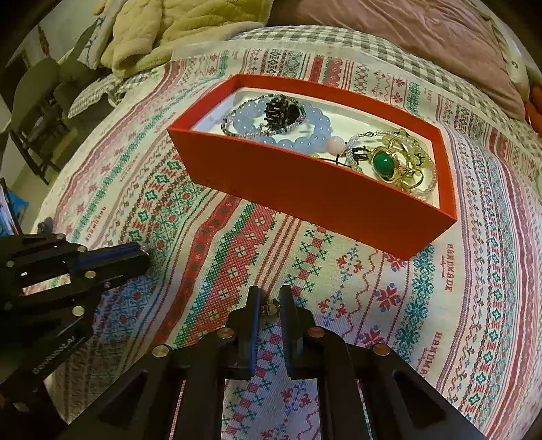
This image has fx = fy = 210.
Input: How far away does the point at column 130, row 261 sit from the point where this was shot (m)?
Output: Estimated at 0.11 m.
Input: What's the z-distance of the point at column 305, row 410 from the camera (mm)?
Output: Somewhere near 81 mm.
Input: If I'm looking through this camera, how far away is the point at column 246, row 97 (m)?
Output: Depth: 0.16 m.
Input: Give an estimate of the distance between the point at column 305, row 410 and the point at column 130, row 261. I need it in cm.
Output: About 14 cm apart.
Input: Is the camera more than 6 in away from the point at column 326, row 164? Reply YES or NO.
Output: NO.
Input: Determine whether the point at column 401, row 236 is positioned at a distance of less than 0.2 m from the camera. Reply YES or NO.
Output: YES.
